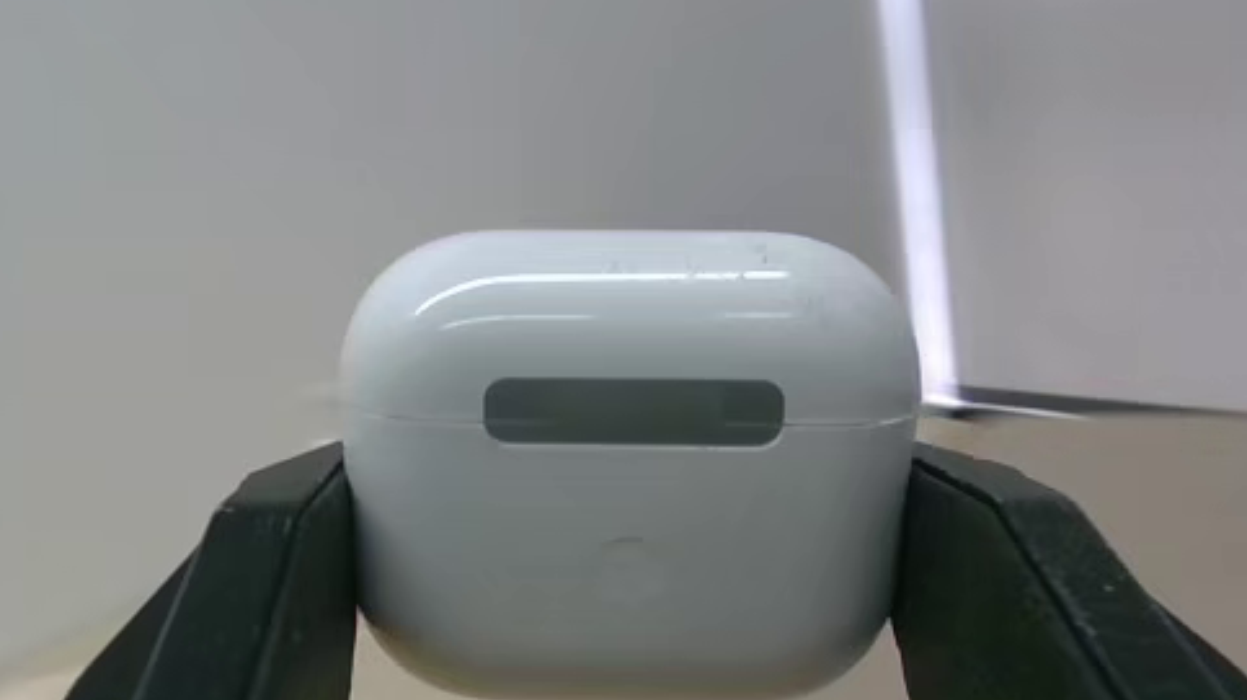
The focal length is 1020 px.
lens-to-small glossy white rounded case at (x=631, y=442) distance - 8.4 cm
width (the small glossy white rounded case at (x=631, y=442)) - 4.7 cm
